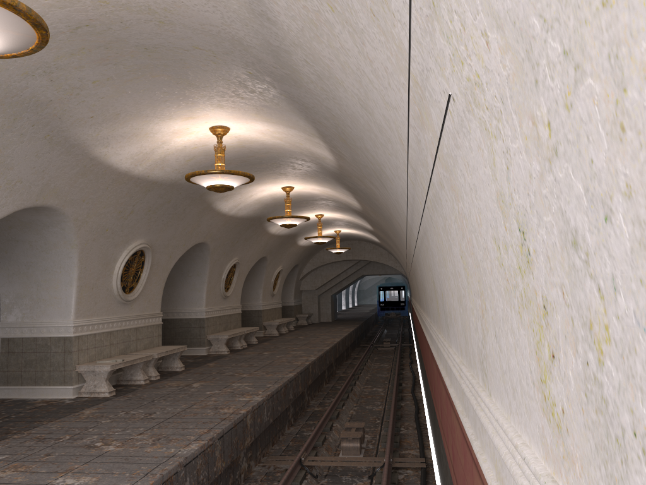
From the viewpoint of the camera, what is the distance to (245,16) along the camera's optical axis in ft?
13.5

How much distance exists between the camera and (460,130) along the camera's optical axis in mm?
1310

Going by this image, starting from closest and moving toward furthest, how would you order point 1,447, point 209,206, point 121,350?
point 1,447 → point 121,350 → point 209,206

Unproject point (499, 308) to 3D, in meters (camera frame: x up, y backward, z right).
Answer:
(-0.16, -1.35, 0.42)

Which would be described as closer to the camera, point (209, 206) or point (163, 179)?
point (163, 179)

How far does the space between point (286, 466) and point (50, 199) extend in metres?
5.12

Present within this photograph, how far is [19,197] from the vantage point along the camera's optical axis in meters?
7.07

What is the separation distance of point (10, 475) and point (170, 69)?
4255 mm

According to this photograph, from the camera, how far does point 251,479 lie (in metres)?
7.89

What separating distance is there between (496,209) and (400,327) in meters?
37.5

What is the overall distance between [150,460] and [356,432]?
15.8ft

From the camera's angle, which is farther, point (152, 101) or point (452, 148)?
point (152, 101)

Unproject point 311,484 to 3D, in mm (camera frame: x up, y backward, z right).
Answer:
(-3367, -7786, -154)

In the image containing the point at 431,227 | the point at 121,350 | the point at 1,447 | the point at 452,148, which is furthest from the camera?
the point at 121,350

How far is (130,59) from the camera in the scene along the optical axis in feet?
18.8

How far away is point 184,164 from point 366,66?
7.32 metres

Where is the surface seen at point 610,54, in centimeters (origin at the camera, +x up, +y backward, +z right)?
(16, -48, 25)

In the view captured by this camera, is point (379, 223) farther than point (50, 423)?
Yes

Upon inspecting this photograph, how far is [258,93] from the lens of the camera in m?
6.33

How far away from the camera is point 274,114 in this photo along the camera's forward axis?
7.12m

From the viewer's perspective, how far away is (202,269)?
14794 mm

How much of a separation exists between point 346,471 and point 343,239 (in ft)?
59.9

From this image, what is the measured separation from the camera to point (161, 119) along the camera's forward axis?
7514 mm
